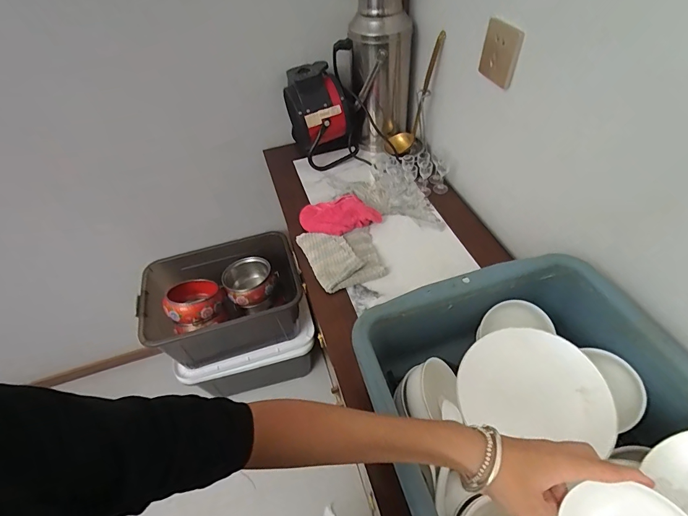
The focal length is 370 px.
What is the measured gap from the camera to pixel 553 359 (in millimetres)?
503

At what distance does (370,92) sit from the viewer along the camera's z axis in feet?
3.200

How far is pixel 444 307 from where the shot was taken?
0.560 m

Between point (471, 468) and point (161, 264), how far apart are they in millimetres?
1256

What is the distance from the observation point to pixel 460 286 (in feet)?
1.809

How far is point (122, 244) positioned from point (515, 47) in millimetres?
1168

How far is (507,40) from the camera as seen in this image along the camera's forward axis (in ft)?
2.078

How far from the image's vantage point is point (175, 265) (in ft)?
4.335

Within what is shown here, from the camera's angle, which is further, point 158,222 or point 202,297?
point 202,297

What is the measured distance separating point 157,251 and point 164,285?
0.428ft

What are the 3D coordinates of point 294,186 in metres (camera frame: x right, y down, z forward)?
(-0.147, -0.210, 1.086)

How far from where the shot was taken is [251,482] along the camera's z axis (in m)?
1.346

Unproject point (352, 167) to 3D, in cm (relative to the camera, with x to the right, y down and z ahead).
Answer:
(2.4, -25.3, 103.9)

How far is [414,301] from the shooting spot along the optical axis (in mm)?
542

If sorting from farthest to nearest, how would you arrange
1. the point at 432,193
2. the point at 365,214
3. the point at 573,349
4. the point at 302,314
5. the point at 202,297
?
the point at 302,314 → the point at 202,297 → the point at 432,193 → the point at 365,214 → the point at 573,349

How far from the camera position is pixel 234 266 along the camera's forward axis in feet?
4.360

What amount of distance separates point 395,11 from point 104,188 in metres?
0.850

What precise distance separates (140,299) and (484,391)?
1.077 meters

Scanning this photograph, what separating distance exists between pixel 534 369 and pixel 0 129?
945 millimetres

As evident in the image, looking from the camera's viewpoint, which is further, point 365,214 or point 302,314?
point 302,314

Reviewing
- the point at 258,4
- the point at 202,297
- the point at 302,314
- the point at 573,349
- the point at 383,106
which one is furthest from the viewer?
the point at 302,314

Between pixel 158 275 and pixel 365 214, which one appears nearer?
pixel 365 214

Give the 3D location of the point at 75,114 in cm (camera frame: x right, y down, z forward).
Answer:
(-47.3, -25.3, 64.9)
